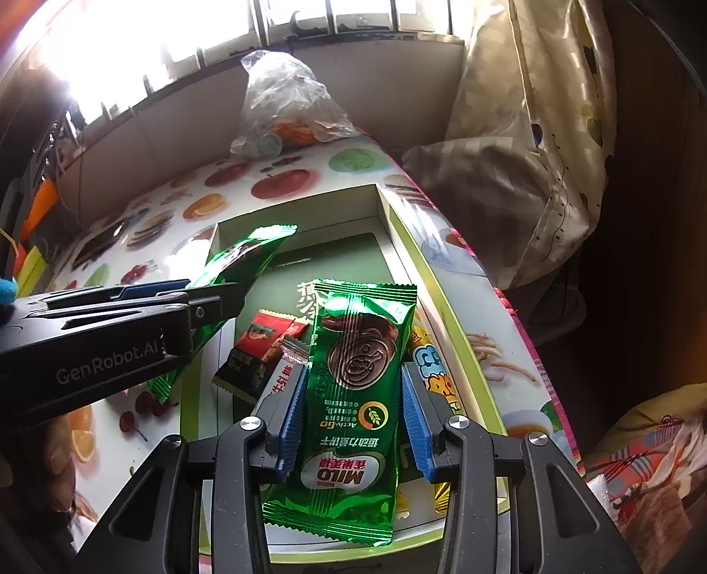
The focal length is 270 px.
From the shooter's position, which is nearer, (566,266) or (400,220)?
(400,220)

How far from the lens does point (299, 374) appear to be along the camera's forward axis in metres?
0.108

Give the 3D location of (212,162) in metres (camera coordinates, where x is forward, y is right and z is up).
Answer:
(0.496, -0.313, 0.310)

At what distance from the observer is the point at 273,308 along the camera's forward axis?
19.0 cm

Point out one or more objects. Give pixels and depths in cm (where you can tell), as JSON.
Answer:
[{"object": "red-and-black packet", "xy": [259, 349], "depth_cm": 15.3}, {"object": "box", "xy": [305, 208], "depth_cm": 22.4}, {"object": "white packet", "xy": [283, 375]}, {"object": "yellow cartoon packet", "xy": [435, 371], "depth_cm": 12.3}]

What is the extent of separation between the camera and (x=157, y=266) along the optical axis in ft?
0.839

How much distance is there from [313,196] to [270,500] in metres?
0.216

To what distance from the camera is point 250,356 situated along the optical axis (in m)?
0.149

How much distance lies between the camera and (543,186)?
379 mm

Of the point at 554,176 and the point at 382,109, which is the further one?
the point at 382,109

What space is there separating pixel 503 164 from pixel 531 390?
44.5 centimetres

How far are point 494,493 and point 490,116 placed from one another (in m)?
0.655

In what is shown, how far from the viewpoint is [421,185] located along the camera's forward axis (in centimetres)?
52.3

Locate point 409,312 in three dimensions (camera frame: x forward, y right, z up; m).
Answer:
(0.130, 0.028, -0.006)

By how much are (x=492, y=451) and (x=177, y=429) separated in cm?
17.9

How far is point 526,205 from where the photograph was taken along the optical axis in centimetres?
40.2

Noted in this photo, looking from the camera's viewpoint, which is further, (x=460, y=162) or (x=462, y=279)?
(x=460, y=162)

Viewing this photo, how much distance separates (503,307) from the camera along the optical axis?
0.555 feet
